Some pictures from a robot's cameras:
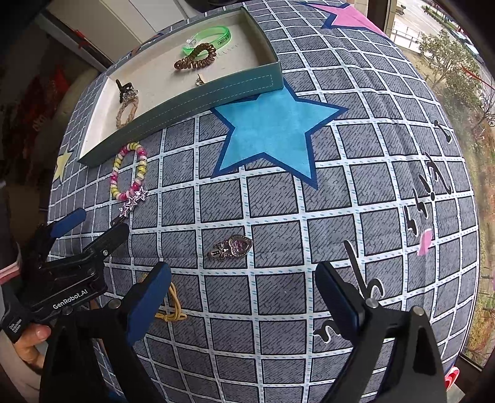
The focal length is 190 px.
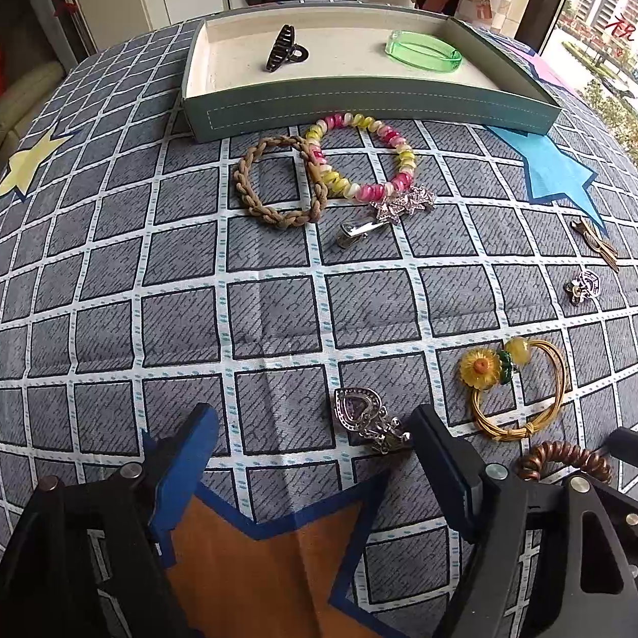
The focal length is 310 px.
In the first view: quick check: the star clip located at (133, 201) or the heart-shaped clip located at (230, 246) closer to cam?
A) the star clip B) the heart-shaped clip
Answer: B
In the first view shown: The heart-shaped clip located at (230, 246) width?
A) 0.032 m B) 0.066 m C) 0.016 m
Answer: C
